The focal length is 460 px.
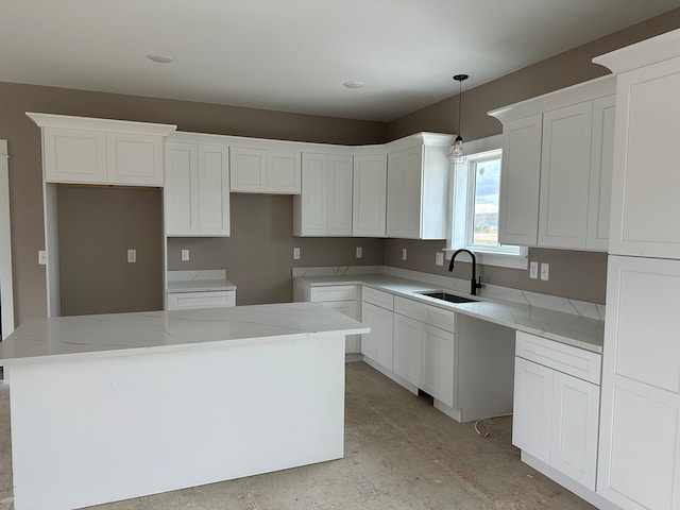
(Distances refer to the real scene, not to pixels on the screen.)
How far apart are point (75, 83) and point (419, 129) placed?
128 inches

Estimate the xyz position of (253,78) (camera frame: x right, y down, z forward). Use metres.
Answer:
(-0.73, -1.49, 3.82)

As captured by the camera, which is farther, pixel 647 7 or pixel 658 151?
pixel 647 7

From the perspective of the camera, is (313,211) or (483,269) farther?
(313,211)

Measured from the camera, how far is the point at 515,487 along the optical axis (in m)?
2.57

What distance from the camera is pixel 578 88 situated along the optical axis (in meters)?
2.61

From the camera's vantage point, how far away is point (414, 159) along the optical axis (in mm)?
4254

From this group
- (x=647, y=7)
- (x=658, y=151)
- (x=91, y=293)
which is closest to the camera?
(x=658, y=151)

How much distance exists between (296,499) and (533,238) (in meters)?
2.13

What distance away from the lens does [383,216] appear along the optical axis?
15.6 ft

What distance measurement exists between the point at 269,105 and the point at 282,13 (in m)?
2.13

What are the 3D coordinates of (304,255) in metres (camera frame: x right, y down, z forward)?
(-0.40, 0.01, 5.14)

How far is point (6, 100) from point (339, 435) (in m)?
4.02

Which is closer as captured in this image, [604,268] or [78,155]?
[604,268]

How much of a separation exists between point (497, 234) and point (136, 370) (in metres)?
2.64

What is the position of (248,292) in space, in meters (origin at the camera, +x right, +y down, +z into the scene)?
(-0.99, 0.41, 4.91)

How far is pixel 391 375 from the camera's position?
4297 millimetres

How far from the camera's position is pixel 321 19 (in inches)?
106

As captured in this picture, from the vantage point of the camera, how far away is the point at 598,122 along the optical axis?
254 cm

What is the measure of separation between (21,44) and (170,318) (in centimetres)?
219

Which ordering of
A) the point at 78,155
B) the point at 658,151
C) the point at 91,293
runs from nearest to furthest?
the point at 658,151 < the point at 78,155 < the point at 91,293

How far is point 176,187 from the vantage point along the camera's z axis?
420cm

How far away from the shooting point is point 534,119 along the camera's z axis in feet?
9.67
